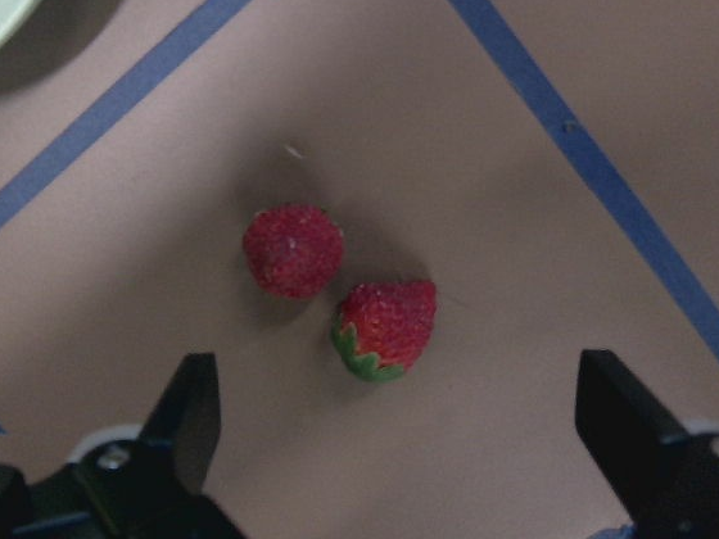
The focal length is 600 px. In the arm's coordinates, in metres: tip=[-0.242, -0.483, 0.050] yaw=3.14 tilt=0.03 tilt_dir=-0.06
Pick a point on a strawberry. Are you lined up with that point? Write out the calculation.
Strawberry: pixel (383, 327)
Spot straight below the gripper: (394, 339)
Error right in the image ≈ -0.003 m
Error up in the image ≈ 0.003 m
Image right, in the arm's axes = (cos(yaw), sin(yaw)) = (cos(3.14), sin(3.14)) = (-1.000, 0.002)
Image up, in the arm's axes = (-sin(yaw), cos(yaw)) = (-0.002, -1.000)
Move = error right × image right + error up × image up = -0.003 × (-1.000, 0.002) + 0.003 × (-0.002, -1.000) = (0.003, -0.003) m
Goal = tip + move = (-0.242, -0.483) + (0.003, -0.003) = (-0.239, -0.486) m
Length of the move = √(0.003² + (-0.003)²) = 0.004 m
Lined up (within 0.02 m)? 0.004 < 0.02, so yes
